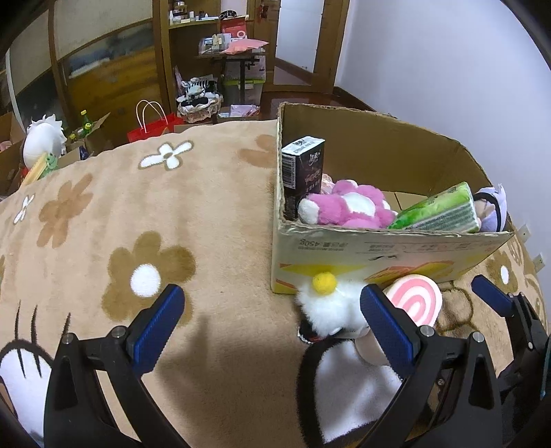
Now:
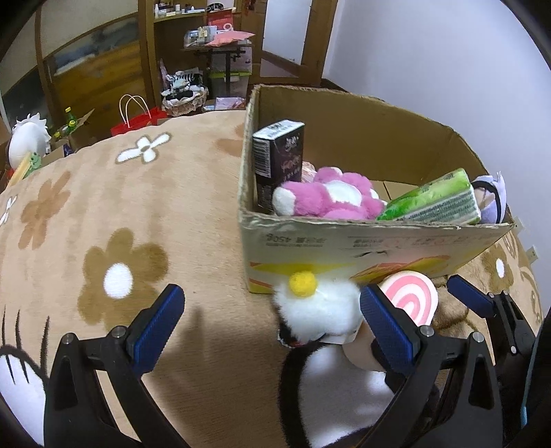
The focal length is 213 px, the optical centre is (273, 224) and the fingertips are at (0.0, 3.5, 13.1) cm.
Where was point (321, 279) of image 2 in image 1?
[340, 279]
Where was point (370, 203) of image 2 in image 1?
[382, 214]
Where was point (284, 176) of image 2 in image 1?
[306, 188]
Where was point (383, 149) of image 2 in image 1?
[394, 162]
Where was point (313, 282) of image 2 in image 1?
[334, 281]
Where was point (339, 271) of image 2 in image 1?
[355, 273]
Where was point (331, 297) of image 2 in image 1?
[348, 295]
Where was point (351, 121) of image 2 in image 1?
[366, 137]
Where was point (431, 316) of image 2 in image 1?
[435, 317]
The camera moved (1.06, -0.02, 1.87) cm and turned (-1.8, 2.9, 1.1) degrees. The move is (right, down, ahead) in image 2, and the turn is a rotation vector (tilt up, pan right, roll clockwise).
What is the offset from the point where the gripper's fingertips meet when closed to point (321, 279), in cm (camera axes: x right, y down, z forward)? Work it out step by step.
Same point in image 1: (340, 279)
Lens distortion: small
With the camera's turn undone = (340, 279) rotated by (1.8, -2.9, -1.1) degrees = (329, 270)
Shift in y = 270 - 279 = -9 px, too small to triangulate
Depth by eye ≈ 12.8 cm
Right of the camera ≈ 3.1 cm
Down from the camera ≈ 3.4 cm
Offset = (right, down, depth) - fingertips = (3.1, 3.4, 12.8) - (0.0, 3.5, 13.1) = (3.1, -0.1, -0.3) cm
Between the fingers? maybe
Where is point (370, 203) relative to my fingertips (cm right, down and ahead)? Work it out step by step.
Same point in image 1: (382, 214)
Lens distortion: small
With the camera's turn undone = (382, 214) rotated by (1.8, -2.9, -1.1) degrees = (369, 206)
Shift in y = 206 - 203 = 3 px, too small to triangulate
Depth by eye ≈ 15.3 cm
Right of the camera ≈ 7.6 cm
Down from the camera ≈ -1.6 cm
Offset = (right, down, depth) - fingertips = (7.6, -1.6, 15.3) - (0.0, 3.5, 13.1) = (7.6, -5.1, 2.2) cm
Between the fingers? no
